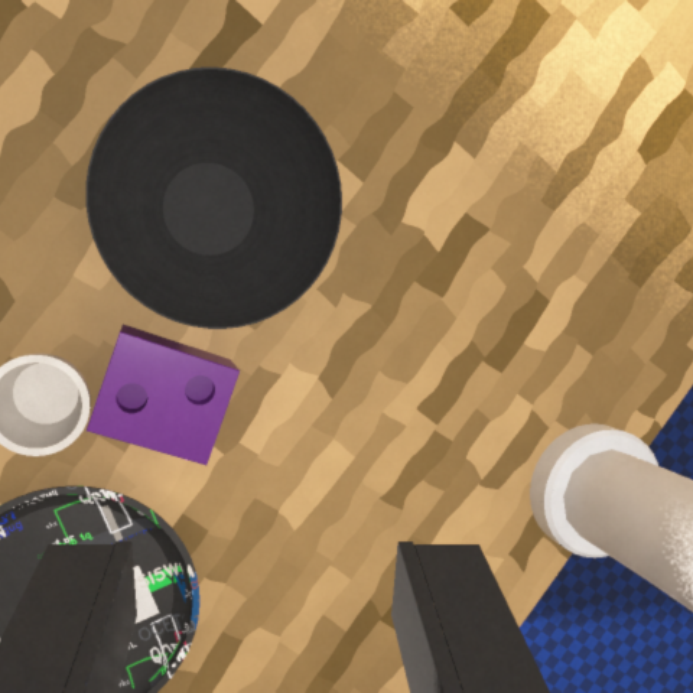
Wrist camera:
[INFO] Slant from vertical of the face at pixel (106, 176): 29°
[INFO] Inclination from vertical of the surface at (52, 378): 90°
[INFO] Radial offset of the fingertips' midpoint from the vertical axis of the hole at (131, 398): 3.4 centimetres
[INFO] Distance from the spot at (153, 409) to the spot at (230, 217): 12.2 centimetres
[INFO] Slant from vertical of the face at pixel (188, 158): 49°
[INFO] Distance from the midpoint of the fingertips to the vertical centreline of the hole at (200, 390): 2.2 centimetres
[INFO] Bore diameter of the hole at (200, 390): 1.6 centimetres
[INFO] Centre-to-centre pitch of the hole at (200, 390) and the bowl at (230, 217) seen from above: 10.0 centimetres
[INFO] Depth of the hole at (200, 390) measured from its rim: 1.2 centimetres
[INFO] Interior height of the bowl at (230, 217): 5.4 centimetres
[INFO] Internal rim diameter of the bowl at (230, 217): 12.8 centimetres
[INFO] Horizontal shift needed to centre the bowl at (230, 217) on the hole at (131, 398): 11.2 centimetres
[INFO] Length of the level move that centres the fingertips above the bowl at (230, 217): 8.2 centimetres
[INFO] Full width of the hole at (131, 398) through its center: 1.6 centimetres
